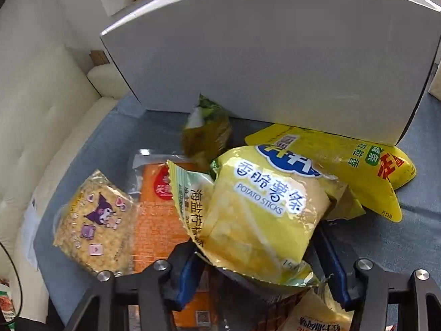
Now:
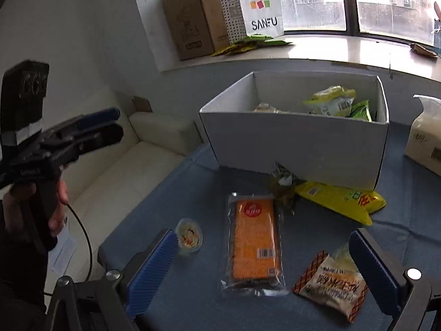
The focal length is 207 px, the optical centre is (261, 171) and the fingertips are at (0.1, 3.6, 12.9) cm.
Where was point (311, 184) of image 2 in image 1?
[281, 129]
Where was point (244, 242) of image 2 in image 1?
[147, 252]
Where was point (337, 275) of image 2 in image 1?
out of view
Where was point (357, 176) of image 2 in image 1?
[372, 114]
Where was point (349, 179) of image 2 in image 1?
[353, 122]
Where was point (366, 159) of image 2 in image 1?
[396, 79]
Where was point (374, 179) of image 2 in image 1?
[403, 124]
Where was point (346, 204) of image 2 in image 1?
[355, 174]
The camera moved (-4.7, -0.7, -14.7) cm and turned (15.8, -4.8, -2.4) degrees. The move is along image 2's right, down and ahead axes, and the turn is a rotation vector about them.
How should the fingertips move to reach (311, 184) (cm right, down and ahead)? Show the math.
In image 1: (281, 129)
Lens distortion: too large to triangulate
Depth ≈ 31.8 cm
Right of the camera ≈ 7.9 cm
Down from the camera ≈ 2.0 cm
Offset = (right, down, depth) - fingertips = (7.9, 2.0, 31.8) - (0.1, 3.6, 12.9) = (7.8, -1.6, 18.9) cm
Between the fingers? no
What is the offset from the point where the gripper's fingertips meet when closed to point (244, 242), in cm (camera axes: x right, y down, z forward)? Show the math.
In image 1: (147, 252)
Lens distortion: too large to triangulate
Depth ≈ 25.2 cm
Right of the camera ≈ -2.1 cm
Down from the camera ≈ 9.0 cm
Offset = (right, down, depth) - fingertips = (-2.1, 9.0, 25.2) - (0.1, 3.6, 12.9) = (-2.2, 5.4, 12.3) cm
Between the fingers? no
